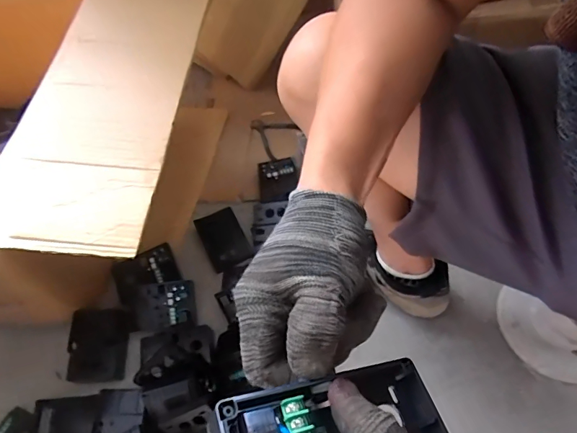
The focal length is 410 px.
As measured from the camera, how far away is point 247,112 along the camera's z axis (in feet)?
3.290

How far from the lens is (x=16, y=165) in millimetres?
546

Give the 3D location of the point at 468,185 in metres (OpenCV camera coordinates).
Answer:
(0.190, -0.033, 0.432)

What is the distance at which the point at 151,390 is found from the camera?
61.5cm

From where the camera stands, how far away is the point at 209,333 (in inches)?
28.83

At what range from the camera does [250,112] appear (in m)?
1.001

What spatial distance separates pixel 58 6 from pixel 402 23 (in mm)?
822

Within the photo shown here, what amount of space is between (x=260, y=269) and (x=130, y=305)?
0.602 m

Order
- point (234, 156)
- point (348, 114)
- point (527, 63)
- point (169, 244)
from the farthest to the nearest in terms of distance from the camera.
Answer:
1. point (234, 156)
2. point (169, 244)
3. point (527, 63)
4. point (348, 114)

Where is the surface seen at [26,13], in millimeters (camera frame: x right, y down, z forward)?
(-569, -442, 873)

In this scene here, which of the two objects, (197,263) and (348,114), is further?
(197,263)

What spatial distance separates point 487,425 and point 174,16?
85.6 centimetres

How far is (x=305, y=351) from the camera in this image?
0.217 m

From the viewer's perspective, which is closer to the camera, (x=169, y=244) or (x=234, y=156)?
(x=169, y=244)

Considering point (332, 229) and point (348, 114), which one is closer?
point (332, 229)

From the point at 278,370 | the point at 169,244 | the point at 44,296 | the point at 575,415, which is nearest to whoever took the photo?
the point at 278,370

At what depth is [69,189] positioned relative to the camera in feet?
1.748

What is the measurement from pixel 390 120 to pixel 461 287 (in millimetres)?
512

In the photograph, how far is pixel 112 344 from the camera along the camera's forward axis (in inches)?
28.96

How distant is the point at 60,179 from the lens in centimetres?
53.6

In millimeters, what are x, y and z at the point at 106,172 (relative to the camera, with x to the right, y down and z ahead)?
(-247, -60, 546)

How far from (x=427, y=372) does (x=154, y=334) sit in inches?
19.00

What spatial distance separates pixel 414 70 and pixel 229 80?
0.795 m
